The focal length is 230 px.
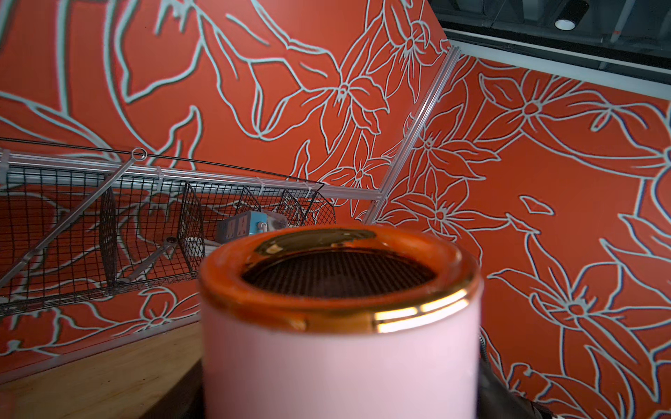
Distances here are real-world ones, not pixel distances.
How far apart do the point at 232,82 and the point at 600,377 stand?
1.049 meters

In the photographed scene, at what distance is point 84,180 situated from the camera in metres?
0.354

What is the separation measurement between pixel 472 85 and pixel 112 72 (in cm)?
90.2

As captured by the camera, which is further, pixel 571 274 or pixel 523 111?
pixel 523 111

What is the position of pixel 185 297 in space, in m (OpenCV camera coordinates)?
(-0.396, 0.227, 0.601)

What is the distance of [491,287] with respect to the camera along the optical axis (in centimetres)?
73.0

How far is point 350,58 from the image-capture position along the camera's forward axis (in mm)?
560

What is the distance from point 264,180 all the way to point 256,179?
22mm

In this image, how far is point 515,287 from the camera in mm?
693

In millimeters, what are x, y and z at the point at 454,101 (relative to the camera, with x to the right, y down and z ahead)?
(398, -328, 815)

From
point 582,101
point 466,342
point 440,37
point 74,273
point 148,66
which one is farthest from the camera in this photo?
point 440,37

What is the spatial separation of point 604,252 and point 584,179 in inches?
6.91

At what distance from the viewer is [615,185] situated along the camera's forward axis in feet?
1.866

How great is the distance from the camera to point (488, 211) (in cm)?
74.1

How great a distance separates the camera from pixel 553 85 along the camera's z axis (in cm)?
64.7

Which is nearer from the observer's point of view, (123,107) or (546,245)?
(123,107)

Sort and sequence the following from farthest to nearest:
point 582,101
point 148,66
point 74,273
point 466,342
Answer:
point 582,101
point 74,273
point 148,66
point 466,342

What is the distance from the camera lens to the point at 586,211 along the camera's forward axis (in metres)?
0.600

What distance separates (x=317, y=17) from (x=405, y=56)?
0.318 m

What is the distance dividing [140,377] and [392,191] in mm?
875

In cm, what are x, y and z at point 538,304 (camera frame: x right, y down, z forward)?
(55.7, 26.7, 65.7)

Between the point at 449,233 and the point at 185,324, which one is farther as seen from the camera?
the point at 449,233

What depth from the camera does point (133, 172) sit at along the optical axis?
1.244ft
